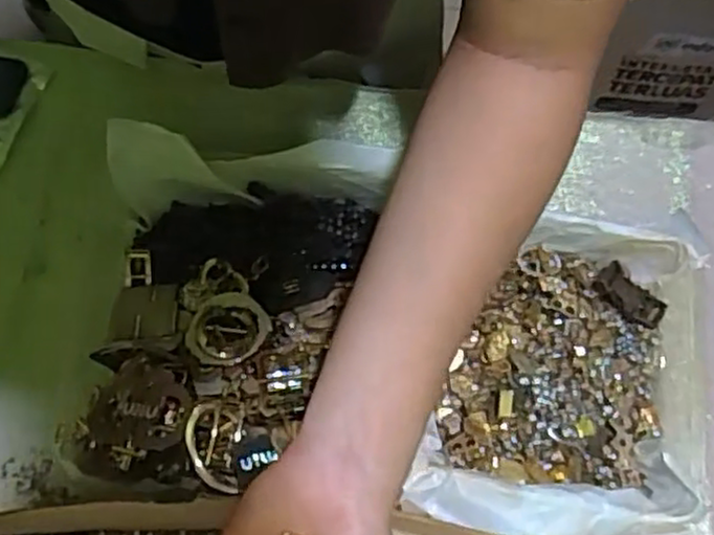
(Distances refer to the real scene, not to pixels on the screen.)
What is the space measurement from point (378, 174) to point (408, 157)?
0.106 meters

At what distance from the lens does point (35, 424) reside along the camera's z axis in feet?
1.529

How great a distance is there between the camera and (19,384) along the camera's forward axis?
1.548 ft

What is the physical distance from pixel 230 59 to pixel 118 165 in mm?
100

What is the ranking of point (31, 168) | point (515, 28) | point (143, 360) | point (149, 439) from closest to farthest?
point (515, 28) < point (149, 439) < point (143, 360) < point (31, 168)

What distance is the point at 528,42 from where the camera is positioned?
0.307m

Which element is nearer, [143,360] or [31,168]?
[143,360]

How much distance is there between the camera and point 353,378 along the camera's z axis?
0.333 meters

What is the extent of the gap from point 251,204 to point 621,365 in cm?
24.5

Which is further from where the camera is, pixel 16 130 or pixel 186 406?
pixel 16 130

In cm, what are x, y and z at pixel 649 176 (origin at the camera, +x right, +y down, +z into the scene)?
(20.7, -6.5, 53.7)

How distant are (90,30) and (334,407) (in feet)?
1.052

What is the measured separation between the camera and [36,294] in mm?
491

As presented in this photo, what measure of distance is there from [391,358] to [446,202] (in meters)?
0.072

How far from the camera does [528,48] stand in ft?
1.016

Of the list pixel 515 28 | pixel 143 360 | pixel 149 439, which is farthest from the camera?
pixel 143 360

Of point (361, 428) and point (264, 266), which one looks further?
point (264, 266)

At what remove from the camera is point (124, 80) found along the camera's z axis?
528 mm

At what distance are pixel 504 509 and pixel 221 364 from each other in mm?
173

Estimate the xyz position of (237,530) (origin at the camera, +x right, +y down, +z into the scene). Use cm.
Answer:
(-5.3, 11.5, 33.5)

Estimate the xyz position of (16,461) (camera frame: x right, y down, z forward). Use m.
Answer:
(-0.208, 0.118, 0.459)

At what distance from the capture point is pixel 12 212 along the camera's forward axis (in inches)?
19.70

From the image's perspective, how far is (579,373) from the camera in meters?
0.443
